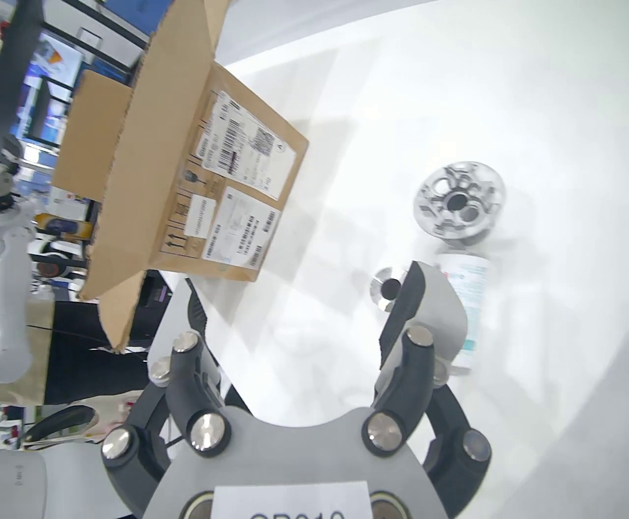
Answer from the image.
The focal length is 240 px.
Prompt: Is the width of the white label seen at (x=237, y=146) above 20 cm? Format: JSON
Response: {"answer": false}

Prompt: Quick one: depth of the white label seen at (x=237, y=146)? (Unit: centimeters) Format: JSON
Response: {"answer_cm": 27.0}

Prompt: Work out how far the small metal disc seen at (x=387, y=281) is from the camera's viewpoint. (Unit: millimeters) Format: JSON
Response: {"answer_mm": 199}

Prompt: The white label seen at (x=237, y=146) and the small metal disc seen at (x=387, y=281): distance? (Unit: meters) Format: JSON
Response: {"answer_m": 0.223}

